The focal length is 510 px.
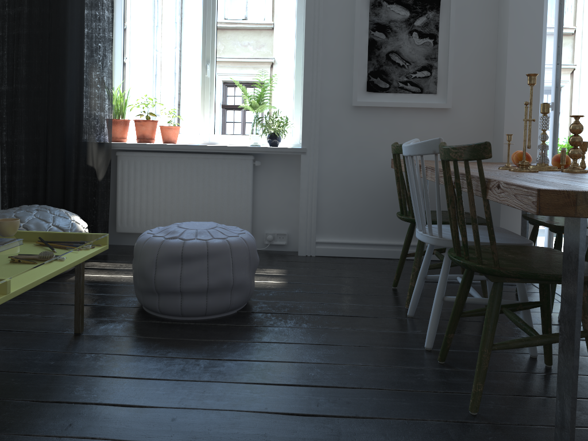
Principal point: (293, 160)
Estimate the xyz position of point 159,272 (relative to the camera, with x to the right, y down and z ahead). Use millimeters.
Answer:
(-595, 496, 2233)

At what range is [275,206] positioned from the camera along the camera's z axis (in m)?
3.74

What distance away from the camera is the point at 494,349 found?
61.1 inches

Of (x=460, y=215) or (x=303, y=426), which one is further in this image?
(x=460, y=215)

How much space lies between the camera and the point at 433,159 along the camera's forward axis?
3.57m

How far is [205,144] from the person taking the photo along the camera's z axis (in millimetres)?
4115

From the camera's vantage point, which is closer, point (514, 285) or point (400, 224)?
point (514, 285)

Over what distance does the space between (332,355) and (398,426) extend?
0.50 meters

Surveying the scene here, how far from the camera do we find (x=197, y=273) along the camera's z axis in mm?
2225

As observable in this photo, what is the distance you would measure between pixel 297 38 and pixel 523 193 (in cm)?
304

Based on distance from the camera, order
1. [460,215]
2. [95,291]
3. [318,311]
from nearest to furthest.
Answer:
[460,215] → [318,311] → [95,291]

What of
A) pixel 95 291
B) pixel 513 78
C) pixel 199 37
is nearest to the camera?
pixel 95 291

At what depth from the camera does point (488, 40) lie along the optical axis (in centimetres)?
353

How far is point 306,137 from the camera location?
11.7 ft

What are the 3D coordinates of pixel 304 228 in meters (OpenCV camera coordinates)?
(0.08, 0.49, 3.60)

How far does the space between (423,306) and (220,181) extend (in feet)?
5.66

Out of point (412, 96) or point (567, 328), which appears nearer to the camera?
point (567, 328)

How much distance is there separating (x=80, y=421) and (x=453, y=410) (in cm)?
110

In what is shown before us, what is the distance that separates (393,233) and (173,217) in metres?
1.59

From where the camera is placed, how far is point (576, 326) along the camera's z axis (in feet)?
4.17

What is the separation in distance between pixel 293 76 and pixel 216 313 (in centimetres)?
227

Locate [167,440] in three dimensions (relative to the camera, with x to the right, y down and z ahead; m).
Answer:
(-0.34, 0.75, 1.36)

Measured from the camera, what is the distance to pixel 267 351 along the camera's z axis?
1.95 m
